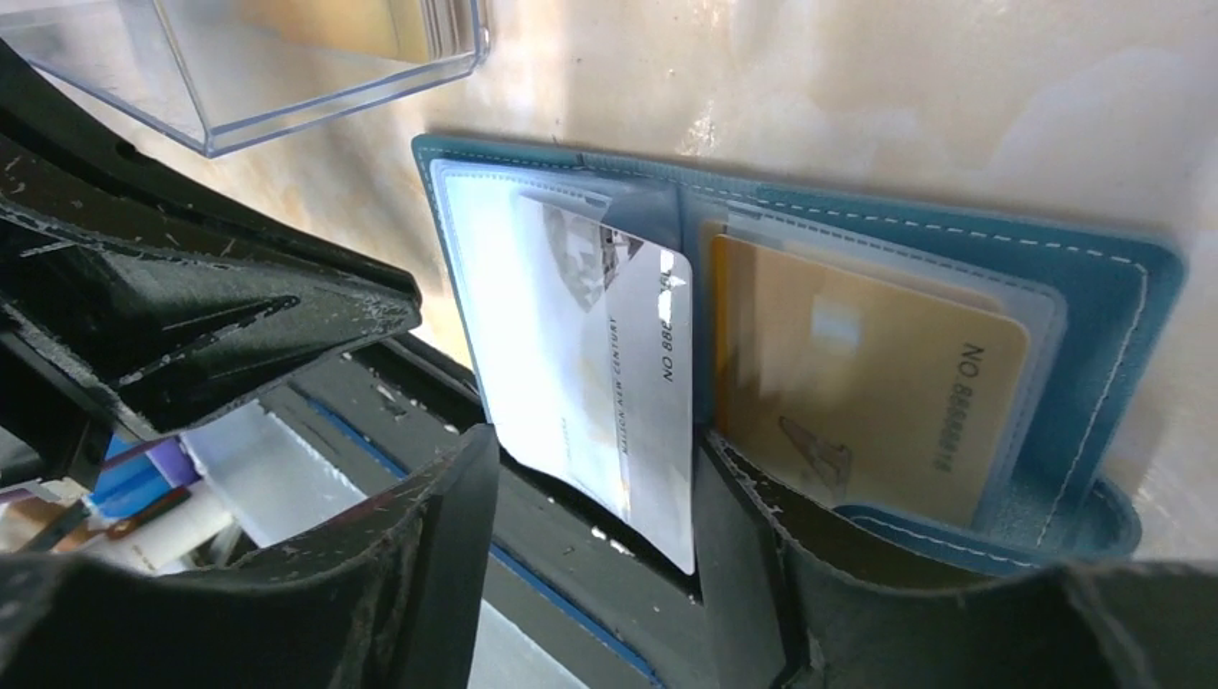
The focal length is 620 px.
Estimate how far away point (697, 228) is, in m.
0.124
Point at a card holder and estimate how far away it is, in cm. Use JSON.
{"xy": [1063, 516], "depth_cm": 10.5}
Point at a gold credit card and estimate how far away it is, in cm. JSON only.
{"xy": [869, 369], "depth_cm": 11.4}
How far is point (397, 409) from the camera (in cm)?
27.9
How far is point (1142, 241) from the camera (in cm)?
8.1
